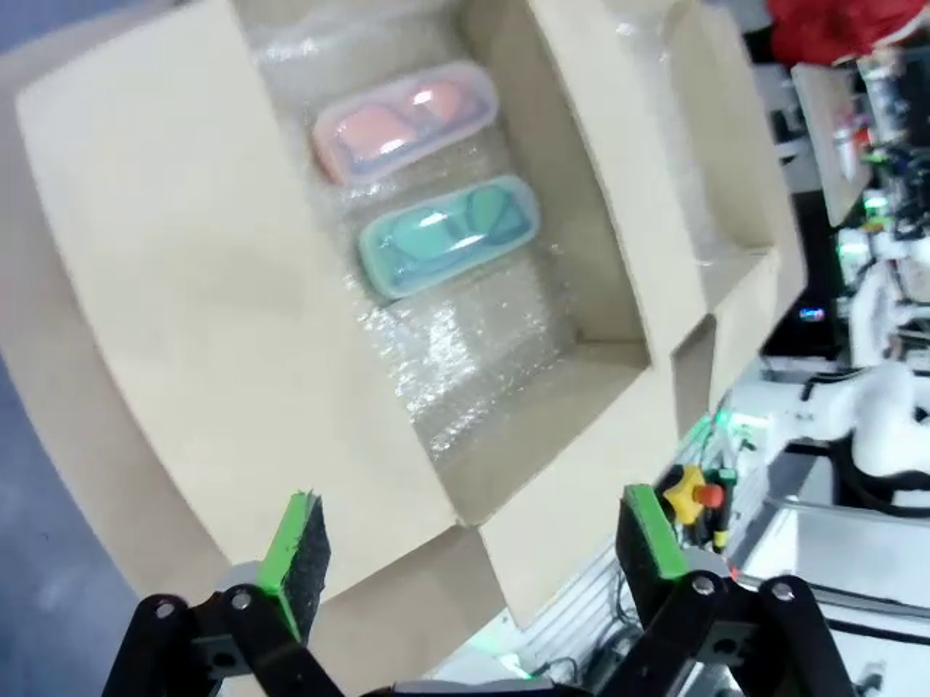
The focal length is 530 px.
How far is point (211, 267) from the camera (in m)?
0.242
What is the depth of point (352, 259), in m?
0.380
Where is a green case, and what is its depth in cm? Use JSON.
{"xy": [449, 235], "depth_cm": 38.7}
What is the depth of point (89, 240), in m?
0.213
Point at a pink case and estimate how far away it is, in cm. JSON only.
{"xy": [407, 119], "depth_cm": 38.3}
